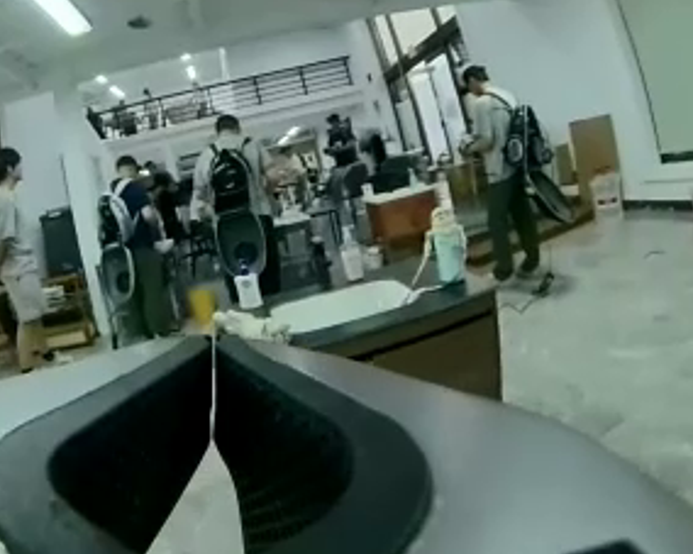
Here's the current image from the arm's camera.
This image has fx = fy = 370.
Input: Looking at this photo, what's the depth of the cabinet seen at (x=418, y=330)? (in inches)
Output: approximately 42.2 inches
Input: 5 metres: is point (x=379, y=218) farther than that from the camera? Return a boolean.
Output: false
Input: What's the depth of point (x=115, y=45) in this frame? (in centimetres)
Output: approximately 258.9 centimetres
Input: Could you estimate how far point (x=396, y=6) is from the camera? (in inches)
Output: approximately 132.2 inches
